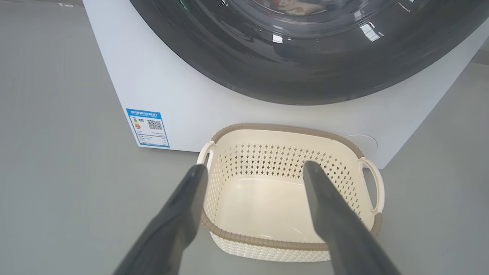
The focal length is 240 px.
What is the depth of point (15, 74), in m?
0.671
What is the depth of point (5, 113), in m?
0.571
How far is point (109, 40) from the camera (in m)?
0.347
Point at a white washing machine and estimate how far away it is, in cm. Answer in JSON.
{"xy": [324, 42], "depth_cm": 33.1}
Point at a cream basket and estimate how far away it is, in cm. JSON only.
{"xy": [256, 219], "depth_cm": 46.2}
